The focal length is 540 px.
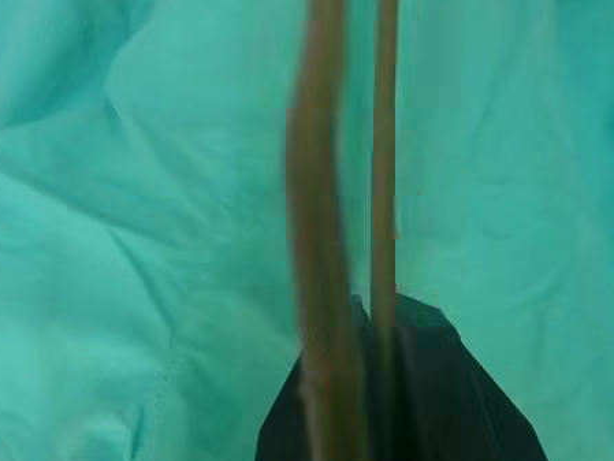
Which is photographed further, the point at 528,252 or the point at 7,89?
the point at 7,89

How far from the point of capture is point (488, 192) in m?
0.157

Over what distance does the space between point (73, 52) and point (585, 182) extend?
0.644 ft

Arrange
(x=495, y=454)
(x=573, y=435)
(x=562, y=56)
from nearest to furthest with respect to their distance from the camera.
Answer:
(x=495, y=454) → (x=573, y=435) → (x=562, y=56)

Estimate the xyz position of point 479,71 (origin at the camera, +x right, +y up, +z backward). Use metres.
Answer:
(0.053, 0.049, -0.167)

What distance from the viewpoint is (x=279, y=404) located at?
0.241 ft

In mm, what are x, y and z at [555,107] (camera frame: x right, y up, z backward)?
(77, 38, -165)

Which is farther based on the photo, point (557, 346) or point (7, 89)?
point (7, 89)

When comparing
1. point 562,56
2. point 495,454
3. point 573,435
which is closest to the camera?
point 495,454

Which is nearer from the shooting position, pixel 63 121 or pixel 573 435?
pixel 573 435

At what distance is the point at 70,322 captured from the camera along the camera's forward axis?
173 mm

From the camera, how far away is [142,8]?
0.764ft

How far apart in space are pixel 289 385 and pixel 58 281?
0.130 metres

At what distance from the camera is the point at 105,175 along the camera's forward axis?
19.0 cm

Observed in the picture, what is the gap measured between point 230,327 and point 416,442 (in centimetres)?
10.6

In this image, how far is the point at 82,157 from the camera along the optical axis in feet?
0.641

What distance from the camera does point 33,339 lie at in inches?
6.85

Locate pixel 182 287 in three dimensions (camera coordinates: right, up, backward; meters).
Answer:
(-0.038, -0.018, -0.169)

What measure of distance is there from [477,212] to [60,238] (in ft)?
0.446

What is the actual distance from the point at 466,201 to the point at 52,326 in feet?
0.444

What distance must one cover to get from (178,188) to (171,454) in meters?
0.084

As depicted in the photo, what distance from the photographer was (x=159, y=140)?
0.190m

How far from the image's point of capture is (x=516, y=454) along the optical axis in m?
0.060
